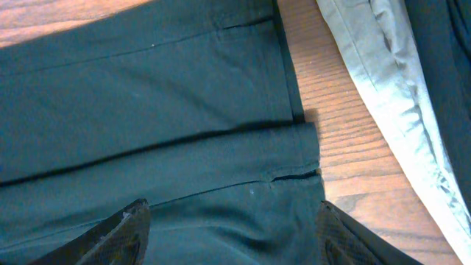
Query: Is the gap between the fingertips and the white garment at (369, 24) smaller than 400 mm?
Result: yes
Query: tell me up or down in the wrist image to point at the dark garment at (440, 18)
Result: up
Query: What distance along the pointing axis separates the jaws from the dark garment at (440, 18)? Use millimetres.
Result: 108 mm
Query: am i left of the cloth at (151, 105)
Result: no
Query: Tell me how far into the scene the cloth at (151, 105) sits, measured from the camera. Use millimetres.
Result: 228 mm
Query: In which direction and by how much should the end effector translate sideways to align with the dark garment at (440, 18)? Use millimetres.
Result: right: 140 mm
